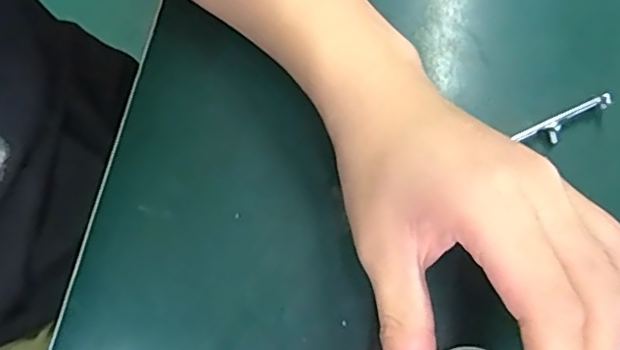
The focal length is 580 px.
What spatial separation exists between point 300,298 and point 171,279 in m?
0.064

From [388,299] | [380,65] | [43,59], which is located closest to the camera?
[388,299]

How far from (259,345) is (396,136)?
0.129m

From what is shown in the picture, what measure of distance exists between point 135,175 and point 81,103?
5.22 inches

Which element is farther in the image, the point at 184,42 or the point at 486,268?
the point at 184,42

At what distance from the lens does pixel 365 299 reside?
11.22 inches

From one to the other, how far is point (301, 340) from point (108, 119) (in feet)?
0.779

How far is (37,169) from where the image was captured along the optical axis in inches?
15.10

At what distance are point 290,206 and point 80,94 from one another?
0.203 m

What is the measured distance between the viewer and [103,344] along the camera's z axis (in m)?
0.286

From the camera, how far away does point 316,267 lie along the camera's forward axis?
0.952 ft

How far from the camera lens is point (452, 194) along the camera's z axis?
0.189 meters

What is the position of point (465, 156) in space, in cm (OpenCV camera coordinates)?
(5.2, -0.6, 19.2)

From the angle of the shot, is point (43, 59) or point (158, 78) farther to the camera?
point (43, 59)

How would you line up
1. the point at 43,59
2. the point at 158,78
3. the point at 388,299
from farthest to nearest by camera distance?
the point at 43,59 → the point at 158,78 → the point at 388,299

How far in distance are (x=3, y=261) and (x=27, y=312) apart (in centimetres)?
3.5

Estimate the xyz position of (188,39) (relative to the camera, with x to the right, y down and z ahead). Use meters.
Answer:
(-0.068, -0.076, 0.333)

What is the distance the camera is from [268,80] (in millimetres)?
323

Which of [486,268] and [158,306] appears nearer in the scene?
[486,268]

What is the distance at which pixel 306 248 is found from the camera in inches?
11.57

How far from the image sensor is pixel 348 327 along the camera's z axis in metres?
0.279

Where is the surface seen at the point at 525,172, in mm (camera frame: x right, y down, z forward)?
(72, -1, 190)

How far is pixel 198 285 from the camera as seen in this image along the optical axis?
0.954ft
